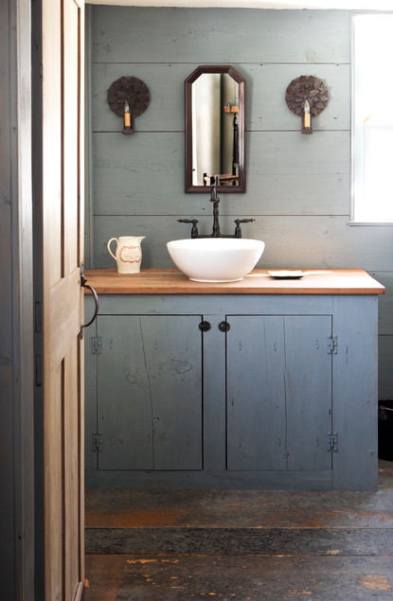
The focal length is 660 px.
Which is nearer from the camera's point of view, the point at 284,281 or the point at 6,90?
the point at 6,90

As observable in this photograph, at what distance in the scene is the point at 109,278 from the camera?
10.7ft

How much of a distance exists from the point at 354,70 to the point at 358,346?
1.55m

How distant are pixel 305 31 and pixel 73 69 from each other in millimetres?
1973

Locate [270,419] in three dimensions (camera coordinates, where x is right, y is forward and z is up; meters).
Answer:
(0.34, 3.12, -0.55)

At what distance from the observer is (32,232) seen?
5.17ft

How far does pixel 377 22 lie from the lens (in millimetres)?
3526

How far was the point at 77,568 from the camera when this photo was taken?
2171 millimetres

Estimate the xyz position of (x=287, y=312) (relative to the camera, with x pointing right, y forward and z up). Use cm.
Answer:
(42, 305, -5)

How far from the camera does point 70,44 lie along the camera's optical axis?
1890 mm

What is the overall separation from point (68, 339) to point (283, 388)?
1426 mm

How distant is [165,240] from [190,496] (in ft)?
4.42

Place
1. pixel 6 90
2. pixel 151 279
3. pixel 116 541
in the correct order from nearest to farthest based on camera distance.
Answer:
pixel 6 90
pixel 116 541
pixel 151 279

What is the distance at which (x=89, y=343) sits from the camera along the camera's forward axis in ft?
10.2

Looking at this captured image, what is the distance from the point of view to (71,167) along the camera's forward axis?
6.36 ft

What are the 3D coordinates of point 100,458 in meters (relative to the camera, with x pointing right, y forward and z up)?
(-0.45, 3.20, -0.74)

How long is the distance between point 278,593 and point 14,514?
1199mm

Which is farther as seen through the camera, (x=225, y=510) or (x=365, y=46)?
(x=365, y=46)

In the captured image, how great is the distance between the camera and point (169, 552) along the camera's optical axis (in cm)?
266

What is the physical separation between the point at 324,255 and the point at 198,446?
4.18 ft

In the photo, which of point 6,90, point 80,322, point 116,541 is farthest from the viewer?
point 116,541

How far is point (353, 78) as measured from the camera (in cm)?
352

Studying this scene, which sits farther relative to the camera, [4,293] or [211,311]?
[211,311]
